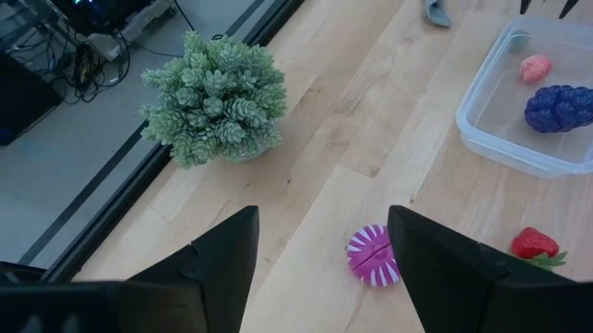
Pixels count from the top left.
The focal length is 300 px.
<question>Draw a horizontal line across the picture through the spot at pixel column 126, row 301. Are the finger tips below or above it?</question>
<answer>In the picture, the finger tips are above the spot at pixel column 126, row 301.</answer>
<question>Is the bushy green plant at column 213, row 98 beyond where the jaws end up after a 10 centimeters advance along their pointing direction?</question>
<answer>yes</answer>
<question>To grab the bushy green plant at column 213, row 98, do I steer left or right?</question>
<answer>From what I can see, left.</answer>
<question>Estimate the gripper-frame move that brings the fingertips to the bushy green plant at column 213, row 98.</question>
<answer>It's 8.7 centimeters to the left, 2.3 centimeters up and 17.8 centimeters forward.</answer>
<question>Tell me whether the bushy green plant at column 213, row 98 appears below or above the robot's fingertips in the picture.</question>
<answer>In the picture, the bushy green plant at column 213, row 98 is above the robot's fingertips.</answer>
